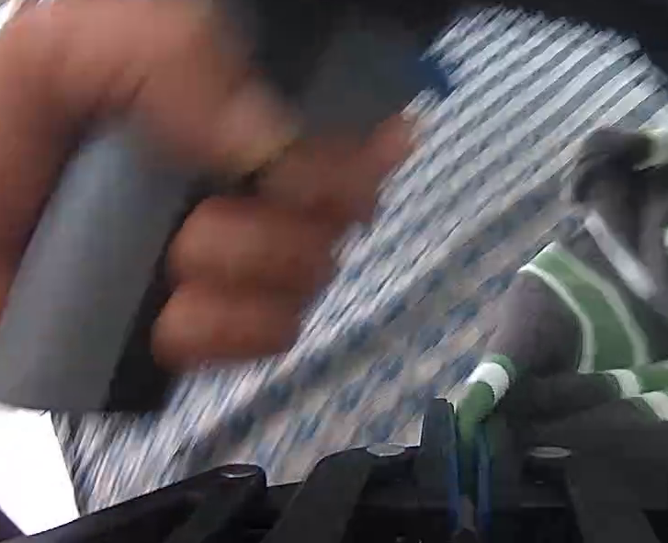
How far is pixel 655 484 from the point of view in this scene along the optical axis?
8.3 centimetres

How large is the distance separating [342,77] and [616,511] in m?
0.098

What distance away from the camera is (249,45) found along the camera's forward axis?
126 mm

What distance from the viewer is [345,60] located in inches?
5.34

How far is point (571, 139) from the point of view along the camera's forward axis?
319 millimetres

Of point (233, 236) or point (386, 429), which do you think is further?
point (386, 429)

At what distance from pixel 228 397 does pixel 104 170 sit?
159mm

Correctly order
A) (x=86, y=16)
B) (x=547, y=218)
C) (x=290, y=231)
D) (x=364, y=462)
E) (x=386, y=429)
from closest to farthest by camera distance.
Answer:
(x=364, y=462) → (x=86, y=16) → (x=290, y=231) → (x=386, y=429) → (x=547, y=218)

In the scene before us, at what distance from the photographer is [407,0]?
5.34 inches

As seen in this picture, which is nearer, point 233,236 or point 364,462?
point 364,462

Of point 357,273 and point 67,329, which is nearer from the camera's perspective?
point 67,329

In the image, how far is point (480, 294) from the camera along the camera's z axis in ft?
0.880

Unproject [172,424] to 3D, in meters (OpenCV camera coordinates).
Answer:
(-0.069, 0.064, 0.278)

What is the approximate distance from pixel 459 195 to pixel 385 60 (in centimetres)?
19.2

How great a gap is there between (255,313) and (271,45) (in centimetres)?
5.5

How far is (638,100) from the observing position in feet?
1.048

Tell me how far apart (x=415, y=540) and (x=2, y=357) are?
0.316 feet

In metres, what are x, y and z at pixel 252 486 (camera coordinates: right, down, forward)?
(-0.012, 0.029, 0.091)

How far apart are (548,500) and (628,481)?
0.038 ft

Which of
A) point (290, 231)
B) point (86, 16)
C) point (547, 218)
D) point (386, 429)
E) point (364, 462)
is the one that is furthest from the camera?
point (547, 218)

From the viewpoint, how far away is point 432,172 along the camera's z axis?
0.349 m

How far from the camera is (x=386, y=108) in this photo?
0.467ft

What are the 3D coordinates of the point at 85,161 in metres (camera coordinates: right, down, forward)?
(-0.051, -0.022, 0.133)
